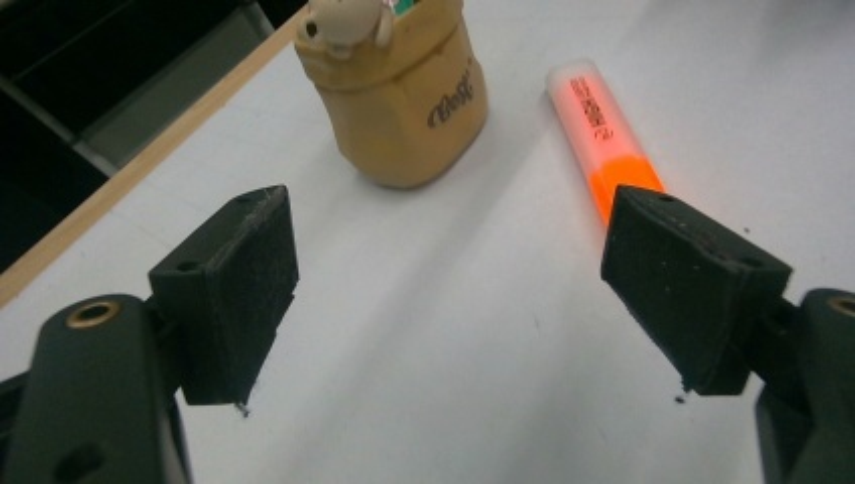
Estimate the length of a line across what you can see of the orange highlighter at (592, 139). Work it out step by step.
True span ≈ 2.4 cm
Edge pixels: (574, 149), (626, 123)
Apparent span = √((626 − 574)² + (149 − 123)²) = 58 px
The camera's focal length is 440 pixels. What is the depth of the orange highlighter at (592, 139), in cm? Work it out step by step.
Distance from the camera = focal length × true span / apparent span = 440 × 2.4 / 58 = 18.2 cm
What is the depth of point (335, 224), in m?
0.230
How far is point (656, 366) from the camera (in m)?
0.138
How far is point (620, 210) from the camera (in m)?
0.100
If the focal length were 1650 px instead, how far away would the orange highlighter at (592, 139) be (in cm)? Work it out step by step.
Distance from the camera = focal length × true span / apparent span = 1650 × 2.4 / 58 = 68.3 cm
